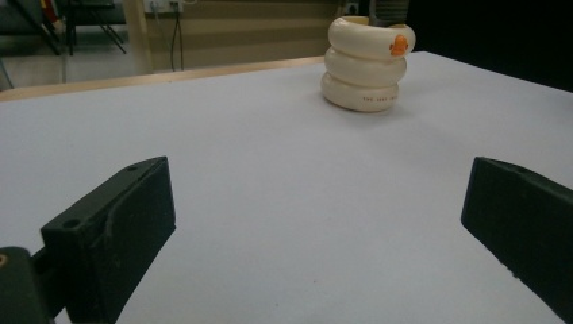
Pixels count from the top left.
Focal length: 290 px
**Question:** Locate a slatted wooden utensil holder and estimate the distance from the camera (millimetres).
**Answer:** I'd need a view that shows the slatted wooden utensil holder, and this one doesn't.

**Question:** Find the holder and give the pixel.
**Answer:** (365, 64)

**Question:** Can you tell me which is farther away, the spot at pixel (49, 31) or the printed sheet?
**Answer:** This photo doesn't show any printed sheet.

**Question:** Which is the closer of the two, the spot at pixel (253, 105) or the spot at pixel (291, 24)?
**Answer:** The spot at pixel (253, 105)

